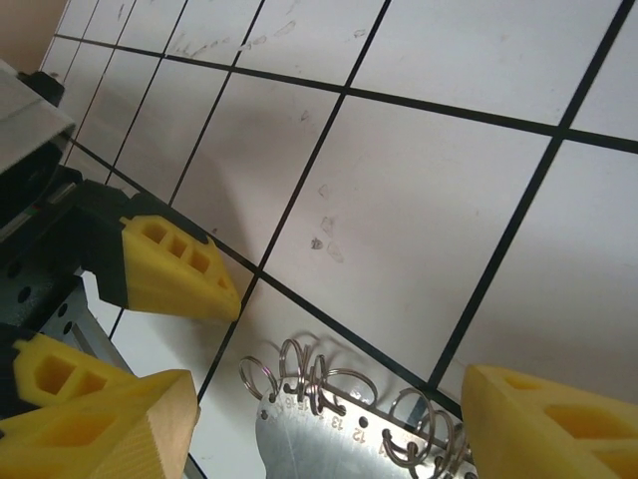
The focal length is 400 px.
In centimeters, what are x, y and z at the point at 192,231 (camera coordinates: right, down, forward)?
(-6.1, -0.6, 19.1)

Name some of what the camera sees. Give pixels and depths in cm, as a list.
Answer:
- plate (329, 443): 15.4 cm

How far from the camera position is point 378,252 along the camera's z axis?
163 millimetres

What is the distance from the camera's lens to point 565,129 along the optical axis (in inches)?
5.21

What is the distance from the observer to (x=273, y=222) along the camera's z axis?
0.662ft

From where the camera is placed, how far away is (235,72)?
251mm

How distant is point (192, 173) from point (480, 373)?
8.59 inches

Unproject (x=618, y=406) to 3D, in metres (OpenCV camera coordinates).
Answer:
(0.053, 0.029, 0.069)

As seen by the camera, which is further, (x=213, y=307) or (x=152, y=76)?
(x=152, y=76)

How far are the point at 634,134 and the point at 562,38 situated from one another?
45 mm

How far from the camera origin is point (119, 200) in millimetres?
175

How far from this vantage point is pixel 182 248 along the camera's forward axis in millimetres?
185

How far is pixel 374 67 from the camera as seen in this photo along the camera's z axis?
0.611 feet

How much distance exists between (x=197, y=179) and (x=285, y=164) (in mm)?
73

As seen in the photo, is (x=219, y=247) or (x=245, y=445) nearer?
(x=245, y=445)

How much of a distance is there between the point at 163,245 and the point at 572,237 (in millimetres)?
160

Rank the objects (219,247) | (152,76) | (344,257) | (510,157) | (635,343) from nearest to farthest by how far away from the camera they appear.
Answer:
(635,343)
(510,157)
(344,257)
(219,247)
(152,76)

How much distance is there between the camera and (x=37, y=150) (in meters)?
0.12
